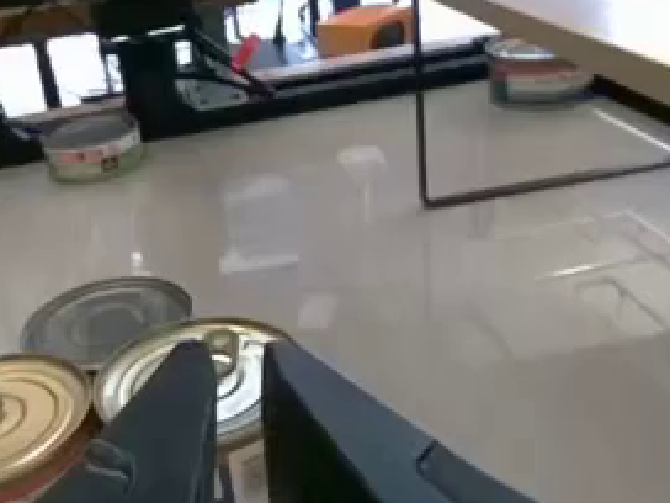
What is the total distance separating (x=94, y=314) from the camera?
0.439 metres

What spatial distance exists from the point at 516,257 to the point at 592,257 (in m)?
0.037

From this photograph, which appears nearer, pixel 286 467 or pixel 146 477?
pixel 146 477

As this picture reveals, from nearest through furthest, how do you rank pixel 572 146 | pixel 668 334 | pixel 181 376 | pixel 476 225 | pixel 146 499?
1. pixel 146 499
2. pixel 181 376
3. pixel 668 334
4. pixel 476 225
5. pixel 572 146

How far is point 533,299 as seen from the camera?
1.392 feet

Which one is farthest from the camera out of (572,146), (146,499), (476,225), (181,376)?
(572,146)

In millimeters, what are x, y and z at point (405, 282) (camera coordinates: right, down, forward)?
(35, 16, 447)

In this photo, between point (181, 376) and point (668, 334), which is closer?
point (181, 376)

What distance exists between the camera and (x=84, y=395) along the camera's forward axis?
0.305 meters

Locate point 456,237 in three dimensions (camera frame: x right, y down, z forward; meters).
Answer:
(0.067, -0.008, 0.484)

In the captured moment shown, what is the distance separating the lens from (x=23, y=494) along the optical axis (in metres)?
0.272

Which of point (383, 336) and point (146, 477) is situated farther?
point (383, 336)

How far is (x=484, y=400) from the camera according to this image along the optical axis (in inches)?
14.10

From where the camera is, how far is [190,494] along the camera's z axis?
0.213 feet

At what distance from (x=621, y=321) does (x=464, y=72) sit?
41.3 centimetres

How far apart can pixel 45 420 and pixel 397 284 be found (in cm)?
21.3

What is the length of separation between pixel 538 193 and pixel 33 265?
1.059 feet

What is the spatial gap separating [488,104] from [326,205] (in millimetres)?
210

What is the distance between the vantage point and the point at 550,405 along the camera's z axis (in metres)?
0.353

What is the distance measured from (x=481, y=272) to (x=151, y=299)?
0.180 meters

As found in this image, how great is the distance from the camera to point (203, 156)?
2.120 feet

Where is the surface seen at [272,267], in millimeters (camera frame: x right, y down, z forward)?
(-38, 9, 472)

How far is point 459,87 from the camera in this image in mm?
730
